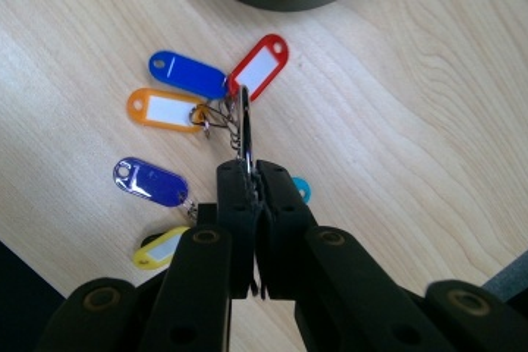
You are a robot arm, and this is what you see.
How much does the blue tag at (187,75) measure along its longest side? 45 millimetres
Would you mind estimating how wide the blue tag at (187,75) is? 18 millimetres
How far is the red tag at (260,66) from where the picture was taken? 192 millimetres
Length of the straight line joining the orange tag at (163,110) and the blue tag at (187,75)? 25 millimetres
